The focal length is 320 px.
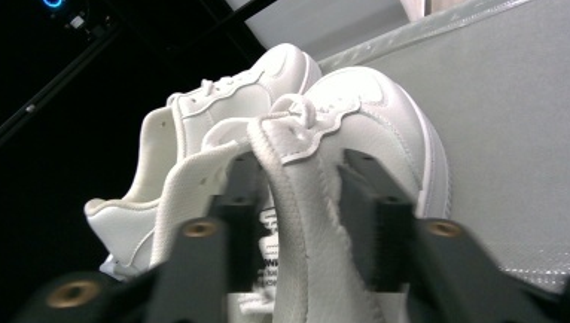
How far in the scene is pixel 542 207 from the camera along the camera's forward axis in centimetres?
15.0

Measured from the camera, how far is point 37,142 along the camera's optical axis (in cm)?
99.5

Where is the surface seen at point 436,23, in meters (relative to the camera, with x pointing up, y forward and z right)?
(0.123, 0.287, 0.134)

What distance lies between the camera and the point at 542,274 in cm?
13.4

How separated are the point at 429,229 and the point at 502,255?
104 millimetres

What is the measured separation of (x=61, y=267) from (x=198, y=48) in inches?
37.57

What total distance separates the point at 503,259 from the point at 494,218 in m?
0.022

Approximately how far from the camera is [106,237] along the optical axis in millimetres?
201

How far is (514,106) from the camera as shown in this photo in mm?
191

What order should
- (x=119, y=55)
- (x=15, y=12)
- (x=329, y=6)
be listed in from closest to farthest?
1. (x=15, y=12)
2. (x=119, y=55)
3. (x=329, y=6)

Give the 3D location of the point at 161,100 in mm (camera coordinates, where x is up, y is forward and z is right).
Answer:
(253, 1317, -512)

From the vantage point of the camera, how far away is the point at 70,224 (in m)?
1.044

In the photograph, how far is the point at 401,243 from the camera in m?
0.076

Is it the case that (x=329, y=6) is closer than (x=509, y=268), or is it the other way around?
(x=509, y=268)

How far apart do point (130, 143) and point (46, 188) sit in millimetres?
310

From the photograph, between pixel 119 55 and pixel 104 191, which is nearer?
pixel 104 191

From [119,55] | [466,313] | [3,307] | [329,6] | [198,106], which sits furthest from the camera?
[329,6]

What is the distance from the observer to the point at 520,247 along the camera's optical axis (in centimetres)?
14.4

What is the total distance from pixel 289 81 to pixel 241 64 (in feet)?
3.997

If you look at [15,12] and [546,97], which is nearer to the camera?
[546,97]

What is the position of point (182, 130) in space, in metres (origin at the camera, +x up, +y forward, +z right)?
(0.022, 0.225, -0.072)

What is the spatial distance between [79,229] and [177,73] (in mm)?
711

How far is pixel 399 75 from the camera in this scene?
0.898ft
